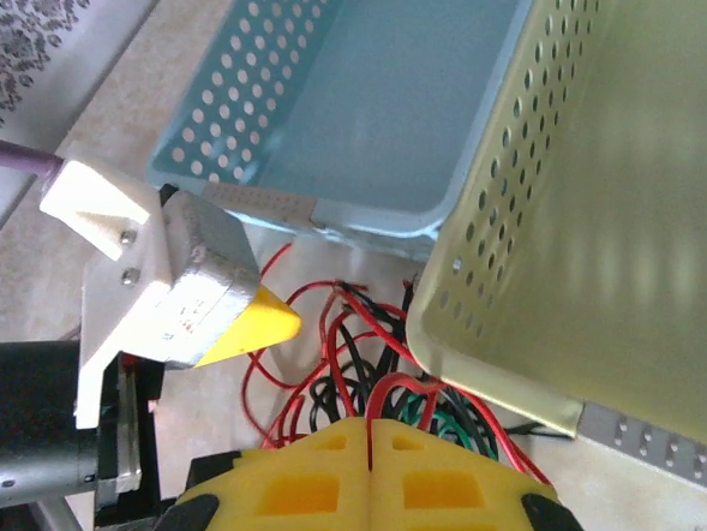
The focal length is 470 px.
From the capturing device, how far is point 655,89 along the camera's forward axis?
242 millimetres

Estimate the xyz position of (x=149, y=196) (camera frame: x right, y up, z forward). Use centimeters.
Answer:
(-6.4, 2.2, 15.0)

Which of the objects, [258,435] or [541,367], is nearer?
[541,367]

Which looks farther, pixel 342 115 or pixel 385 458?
pixel 342 115

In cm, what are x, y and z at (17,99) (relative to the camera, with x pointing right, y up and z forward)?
(-40.2, 19.9, 56.8)

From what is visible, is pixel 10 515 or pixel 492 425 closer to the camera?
pixel 492 425

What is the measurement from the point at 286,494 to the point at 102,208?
0.364 feet

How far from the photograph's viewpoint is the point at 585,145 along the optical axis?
0.249m

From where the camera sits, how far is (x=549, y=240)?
0.241m

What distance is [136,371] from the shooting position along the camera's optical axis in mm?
178

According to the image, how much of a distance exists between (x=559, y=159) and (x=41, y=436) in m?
0.262

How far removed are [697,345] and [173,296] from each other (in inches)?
8.21

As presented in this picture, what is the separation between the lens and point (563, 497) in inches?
7.89

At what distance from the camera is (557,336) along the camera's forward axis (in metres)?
0.225

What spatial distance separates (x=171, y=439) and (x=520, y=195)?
26.7 centimetres

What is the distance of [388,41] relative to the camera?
13.88 inches

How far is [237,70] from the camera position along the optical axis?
0.330m

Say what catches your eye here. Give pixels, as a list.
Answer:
- red cable (377, 398)
